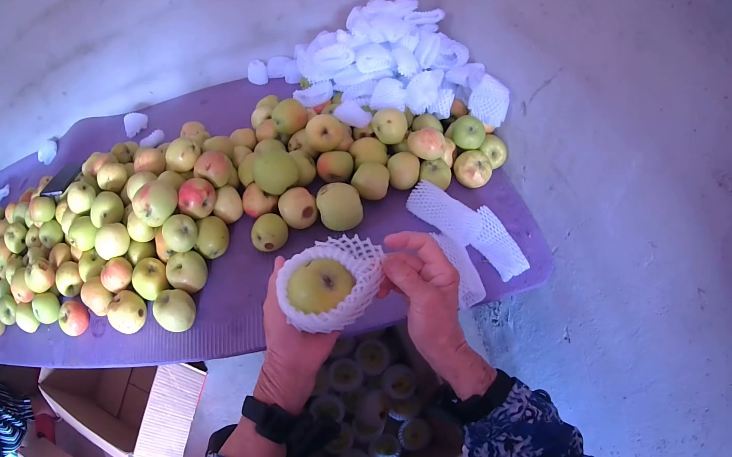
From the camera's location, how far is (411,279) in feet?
0.965

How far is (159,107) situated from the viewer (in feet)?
2.636

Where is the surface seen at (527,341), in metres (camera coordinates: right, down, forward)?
(0.359, 0.241, 0.602)

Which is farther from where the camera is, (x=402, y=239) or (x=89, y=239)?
(x=89, y=239)

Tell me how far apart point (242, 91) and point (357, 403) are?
0.872m

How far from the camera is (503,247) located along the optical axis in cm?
47.1

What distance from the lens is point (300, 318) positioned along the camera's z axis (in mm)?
273

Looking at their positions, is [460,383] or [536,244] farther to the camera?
[536,244]

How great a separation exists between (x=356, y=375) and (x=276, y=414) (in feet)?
1.414

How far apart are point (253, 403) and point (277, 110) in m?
0.496

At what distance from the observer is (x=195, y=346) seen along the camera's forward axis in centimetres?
39.0

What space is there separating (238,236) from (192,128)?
31.6cm

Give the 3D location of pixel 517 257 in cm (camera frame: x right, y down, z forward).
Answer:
(23.9, 4.4, 46.2)

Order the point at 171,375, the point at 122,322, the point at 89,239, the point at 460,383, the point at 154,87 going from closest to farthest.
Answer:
the point at 460,383 → the point at 122,322 → the point at 89,239 → the point at 171,375 → the point at 154,87

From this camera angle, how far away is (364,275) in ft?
0.949

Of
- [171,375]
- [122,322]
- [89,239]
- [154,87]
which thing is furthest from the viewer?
[154,87]

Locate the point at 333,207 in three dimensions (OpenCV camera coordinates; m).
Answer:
(-0.048, -0.031, 0.474)

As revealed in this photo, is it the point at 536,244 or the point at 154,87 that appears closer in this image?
the point at 536,244

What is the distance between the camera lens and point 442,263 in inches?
11.88

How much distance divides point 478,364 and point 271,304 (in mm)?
212

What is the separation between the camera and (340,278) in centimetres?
29.1

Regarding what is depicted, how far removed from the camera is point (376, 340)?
0.711 m

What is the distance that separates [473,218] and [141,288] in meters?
0.526
